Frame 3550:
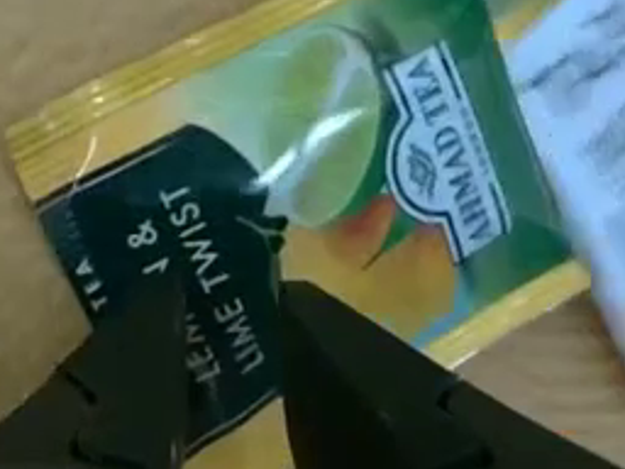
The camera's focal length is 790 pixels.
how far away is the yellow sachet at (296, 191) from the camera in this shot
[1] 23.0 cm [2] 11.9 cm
2
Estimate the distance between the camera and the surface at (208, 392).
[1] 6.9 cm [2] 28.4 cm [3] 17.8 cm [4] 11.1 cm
4
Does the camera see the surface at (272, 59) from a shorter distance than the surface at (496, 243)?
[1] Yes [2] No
1
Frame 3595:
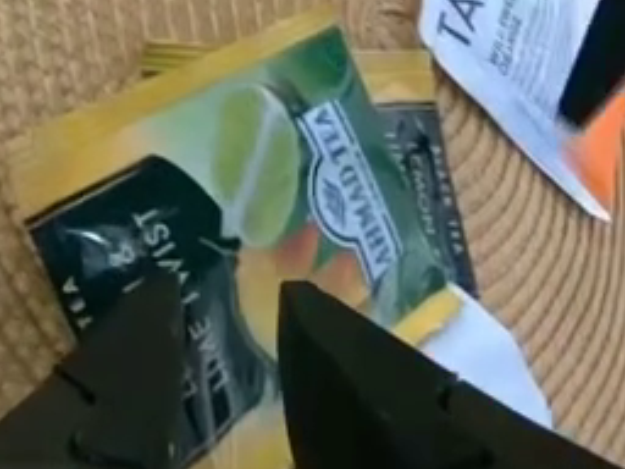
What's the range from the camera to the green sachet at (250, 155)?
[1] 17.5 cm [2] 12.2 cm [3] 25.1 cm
2
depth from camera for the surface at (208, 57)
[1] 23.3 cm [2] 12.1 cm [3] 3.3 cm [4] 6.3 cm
2
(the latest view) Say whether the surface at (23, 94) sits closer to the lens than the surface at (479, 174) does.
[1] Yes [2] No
1
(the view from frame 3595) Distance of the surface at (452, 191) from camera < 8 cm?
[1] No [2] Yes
1
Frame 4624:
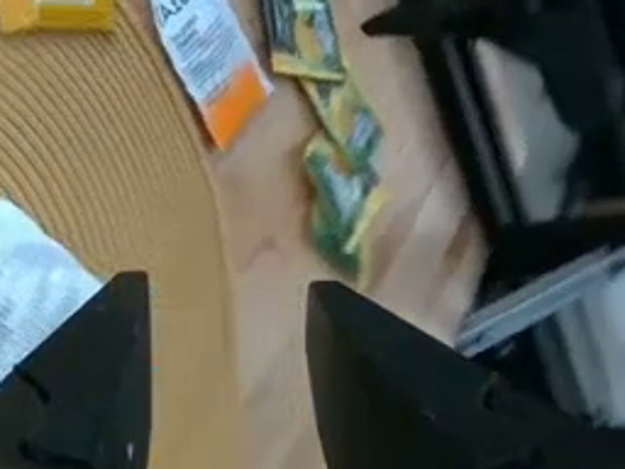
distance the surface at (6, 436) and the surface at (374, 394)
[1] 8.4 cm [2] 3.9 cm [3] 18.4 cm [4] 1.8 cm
2
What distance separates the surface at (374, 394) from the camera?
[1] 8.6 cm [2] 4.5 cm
1
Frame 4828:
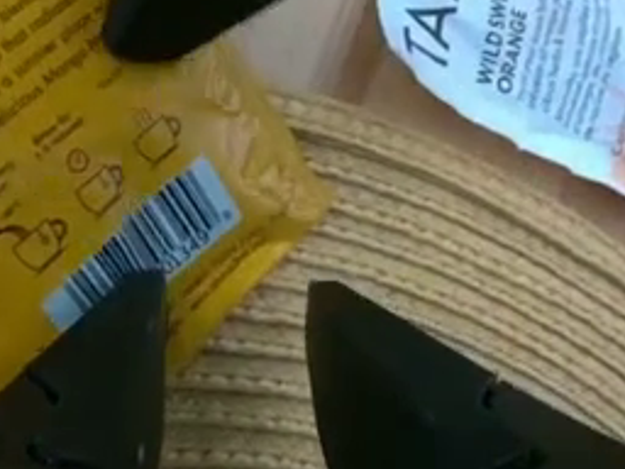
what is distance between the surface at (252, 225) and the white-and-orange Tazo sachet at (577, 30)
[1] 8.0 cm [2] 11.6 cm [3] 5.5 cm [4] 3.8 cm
1
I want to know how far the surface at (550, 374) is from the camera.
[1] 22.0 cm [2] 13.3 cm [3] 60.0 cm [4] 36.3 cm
2
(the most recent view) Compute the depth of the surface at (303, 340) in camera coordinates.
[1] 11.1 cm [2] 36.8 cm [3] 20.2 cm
1
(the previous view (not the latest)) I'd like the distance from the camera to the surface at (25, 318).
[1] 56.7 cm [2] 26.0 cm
2
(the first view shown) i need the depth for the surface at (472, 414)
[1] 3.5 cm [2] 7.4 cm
2
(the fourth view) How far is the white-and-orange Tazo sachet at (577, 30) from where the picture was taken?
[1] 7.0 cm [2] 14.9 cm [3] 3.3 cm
2
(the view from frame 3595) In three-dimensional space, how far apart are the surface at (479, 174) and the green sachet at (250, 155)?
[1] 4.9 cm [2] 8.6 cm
2
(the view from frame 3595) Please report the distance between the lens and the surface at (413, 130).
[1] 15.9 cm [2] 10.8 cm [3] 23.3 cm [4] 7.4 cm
1
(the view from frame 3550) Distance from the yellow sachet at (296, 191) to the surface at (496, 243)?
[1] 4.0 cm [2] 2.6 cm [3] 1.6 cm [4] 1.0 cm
1
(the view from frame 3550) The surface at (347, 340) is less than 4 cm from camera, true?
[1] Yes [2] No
2
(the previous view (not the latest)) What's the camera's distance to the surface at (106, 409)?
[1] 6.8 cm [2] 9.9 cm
1
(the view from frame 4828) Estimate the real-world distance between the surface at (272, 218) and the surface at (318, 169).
1.8 cm
